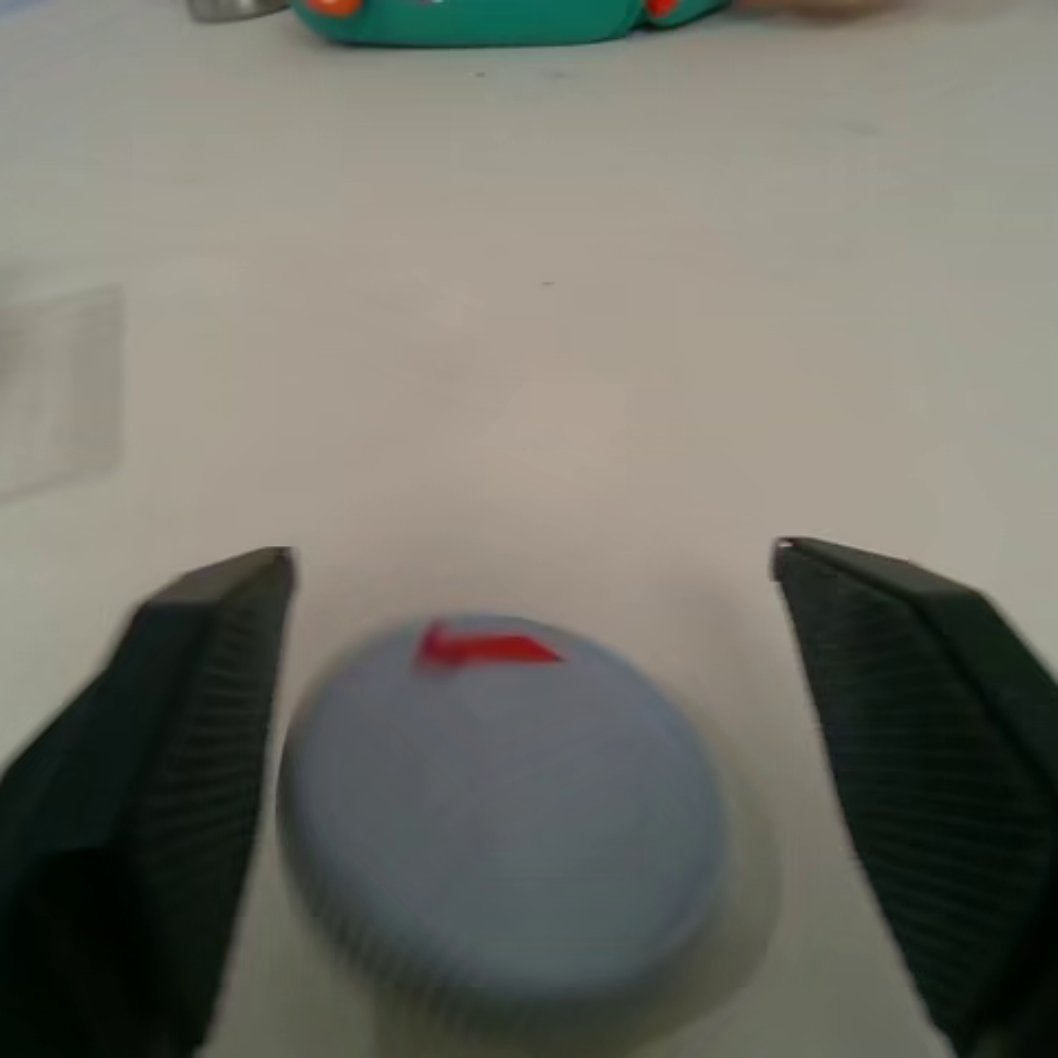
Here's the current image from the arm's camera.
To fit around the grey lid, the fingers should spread 4.5 centimeters.
